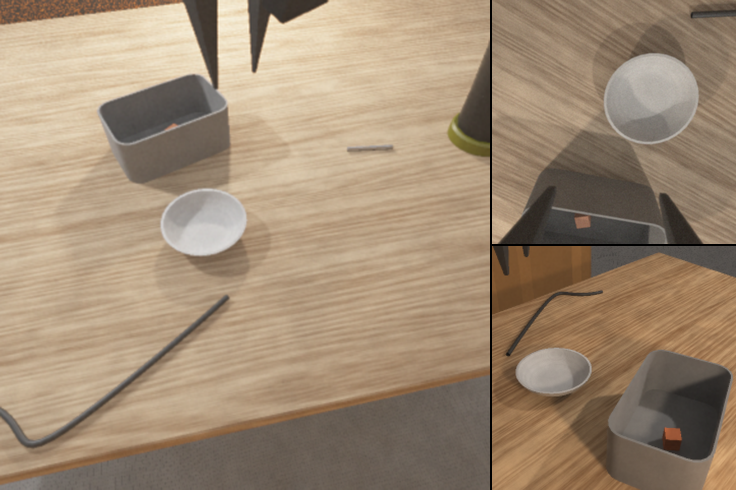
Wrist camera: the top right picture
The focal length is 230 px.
Operator: Distance of the bin near (603, 232) from the lens?
Robot: approx. 35.8 cm
Operator: Judging by depth only, is the point at (545, 9) nearer to the viewer than the point at (668, 118)? Reply YES or NO.
Robot: YES
Operator: What distance is the cube near (582, 220) from the camera at?
Robot: approx. 32.4 cm
Operator: What distance separates the bowl near (651, 98) from the camera?
Robot: approx. 28.2 cm
Operator: Where along the depth axis is the point at (515, 108), counting from the camera?
Robot: approx. 28.2 cm
Operator: What's the distance from my viewpoint to the point at (546, 102)?
Robot: approx. 28.1 cm
Operator: Let me know the depth of the point at (568, 232).
Robot: approx. 35.5 cm
Operator: Tell me how far into the scene the point at (586, 102) sits, measured from the camera.
Robot: approx. 28.4 cm
